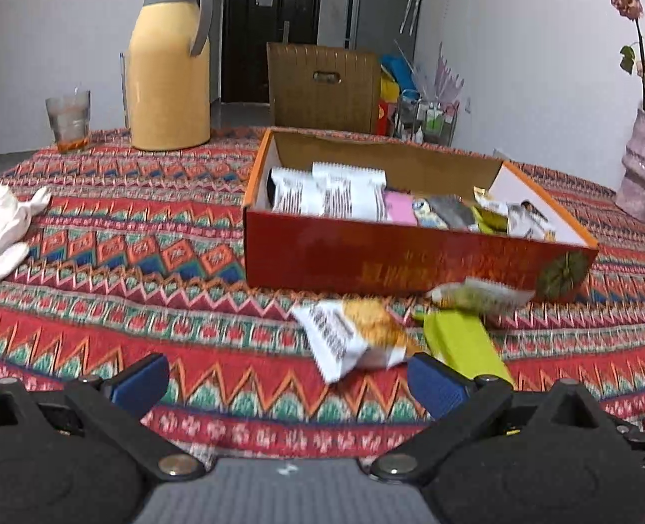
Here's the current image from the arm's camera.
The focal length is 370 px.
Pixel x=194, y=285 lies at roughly 28.1 centimetres from the camera.
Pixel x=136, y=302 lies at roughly 25.6 centimetres from the camera.
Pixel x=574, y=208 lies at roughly 56.7 centimetres from the camera.
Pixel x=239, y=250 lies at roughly 32.8 centimetres from the camera.
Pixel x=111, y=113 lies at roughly 236.5 centimetres from the camera.
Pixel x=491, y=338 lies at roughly 27.0 centimetres from the camera.
